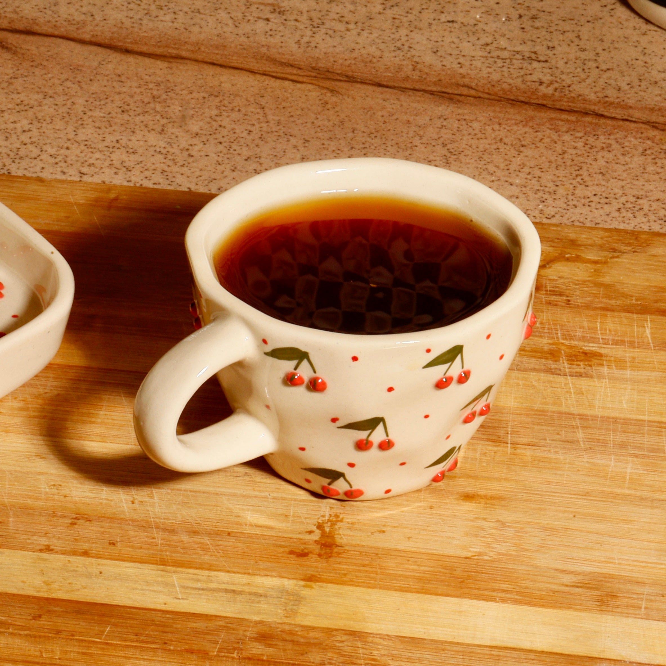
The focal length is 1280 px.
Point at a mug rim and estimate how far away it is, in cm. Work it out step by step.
Position in the image: (345, 165)
Opposite edges: (185, 234), (539, 250)
Apparent size = √((539 − 185)² + (250 − 234)²) = 354 px
Real size ≈ 9.8 cm
Depth = focal length × real size / apparent size = 1280 × 9.8 / 354 = 35.4 cm
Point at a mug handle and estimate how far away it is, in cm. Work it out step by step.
Position in the image: (179, 392)
Opposite edges: (188, 471), (214, 319)
Apparent size = √((214 − 188)² + (471 − 319)²) = 154 px
Real size ≈ 3.9 cm
Depth = focal length × real size / apparent size = 1280 × 3.9 / 154 = 32.4 cm
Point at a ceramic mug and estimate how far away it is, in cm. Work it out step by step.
Position in the image: (337, 361)
Opposite edges: (141, 441), (537, 262)
Apparent size = √((537 − 141)² + (441 − 262)²) = 435 px
Real size ≈ 11.5 cm
Depth = focal length × real size / apparent size = 1280 × 11.5 / 435 = 33.8 cm
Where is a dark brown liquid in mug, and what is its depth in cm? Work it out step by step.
Position in the image: (364, 265)
Opposite edges: (214, 261), (511, 269)
Apparent size = √((511 − 214)² + (269 − 261)²) = 297 px
Real size ≈ 8.4 cm
Depth = focal length × real size / apparent size = 1280 × 8.4 / 297 = 36.2 cm
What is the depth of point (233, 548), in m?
0.35
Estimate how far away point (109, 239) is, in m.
0.45
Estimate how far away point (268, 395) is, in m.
0.34
